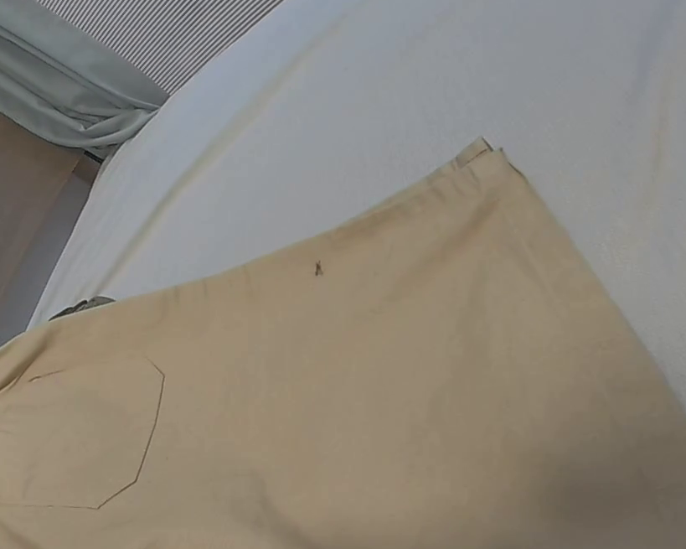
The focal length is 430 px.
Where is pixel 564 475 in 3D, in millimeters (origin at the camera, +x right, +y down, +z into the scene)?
(90, 73, 154)

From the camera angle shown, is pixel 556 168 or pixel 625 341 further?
pixel 556 168

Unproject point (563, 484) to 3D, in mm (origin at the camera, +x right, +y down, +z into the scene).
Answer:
(89, 75, 152)

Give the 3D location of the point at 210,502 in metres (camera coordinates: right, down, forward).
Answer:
(-0.068, 0.122, 0.204)

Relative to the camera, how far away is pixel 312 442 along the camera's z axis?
0.674 ft

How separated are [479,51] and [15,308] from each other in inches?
42.34

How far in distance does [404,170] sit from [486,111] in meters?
0.071

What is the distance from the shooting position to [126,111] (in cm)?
117.4

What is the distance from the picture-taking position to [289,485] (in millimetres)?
195

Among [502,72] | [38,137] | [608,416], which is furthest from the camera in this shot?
[38,137]

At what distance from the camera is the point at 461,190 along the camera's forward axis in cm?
27.0

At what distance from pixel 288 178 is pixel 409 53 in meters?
0.173

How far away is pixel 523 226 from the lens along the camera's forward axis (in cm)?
23.3

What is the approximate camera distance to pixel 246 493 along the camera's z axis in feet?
0.659

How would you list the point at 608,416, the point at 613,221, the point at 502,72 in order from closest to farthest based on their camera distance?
the point at 608,416, the point at 613,221, the point at 502,72

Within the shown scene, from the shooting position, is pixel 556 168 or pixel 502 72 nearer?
pixel 556 168

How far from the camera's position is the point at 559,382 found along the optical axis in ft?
0.580

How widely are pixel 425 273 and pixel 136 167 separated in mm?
859

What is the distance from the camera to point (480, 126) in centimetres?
30.1

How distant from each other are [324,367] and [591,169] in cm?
18.0

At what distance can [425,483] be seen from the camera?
0.550ft

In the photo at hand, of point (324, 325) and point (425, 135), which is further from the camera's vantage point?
point (425, 135)
